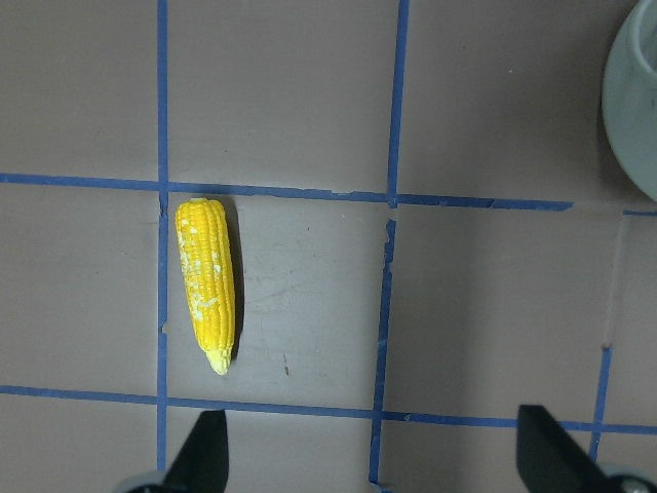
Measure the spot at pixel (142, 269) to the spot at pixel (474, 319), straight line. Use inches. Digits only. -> 13.9
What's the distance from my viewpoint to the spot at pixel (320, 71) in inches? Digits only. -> 18.4
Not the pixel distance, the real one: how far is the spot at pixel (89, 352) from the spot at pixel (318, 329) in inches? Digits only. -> 9.9
